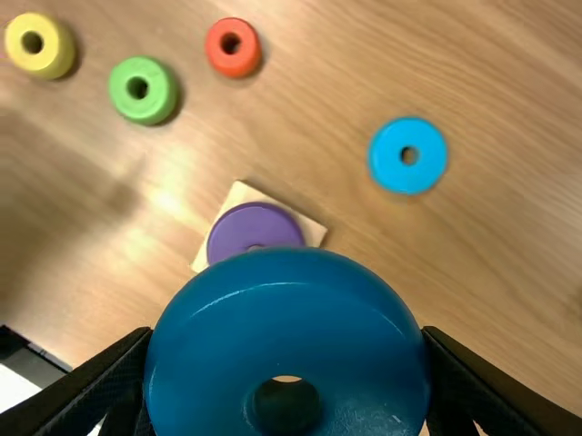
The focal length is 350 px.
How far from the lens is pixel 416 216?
0.302 meters

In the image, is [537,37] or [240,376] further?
[537,37]

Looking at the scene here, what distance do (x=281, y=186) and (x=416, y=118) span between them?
121mm

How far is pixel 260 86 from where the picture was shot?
29.2 cm

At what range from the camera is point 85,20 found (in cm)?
28.8

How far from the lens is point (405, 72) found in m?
0.288

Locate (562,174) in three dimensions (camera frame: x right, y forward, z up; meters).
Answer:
(0.235, 0.296, 0.038)

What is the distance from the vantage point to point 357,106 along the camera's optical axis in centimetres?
29.2

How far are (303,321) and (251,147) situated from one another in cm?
24.3

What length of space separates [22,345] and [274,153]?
315 millimetres

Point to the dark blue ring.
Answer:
(291, 318)

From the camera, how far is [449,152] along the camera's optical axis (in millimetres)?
295

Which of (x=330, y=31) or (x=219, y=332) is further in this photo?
(x=330, y=31)

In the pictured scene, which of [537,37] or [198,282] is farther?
[537,37]

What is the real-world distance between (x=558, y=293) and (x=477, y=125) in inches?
6.57

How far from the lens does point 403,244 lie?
306 mm

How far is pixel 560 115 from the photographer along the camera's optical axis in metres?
0.290

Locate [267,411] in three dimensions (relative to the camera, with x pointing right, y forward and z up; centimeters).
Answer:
(-0.4, 8.3, -4.5)
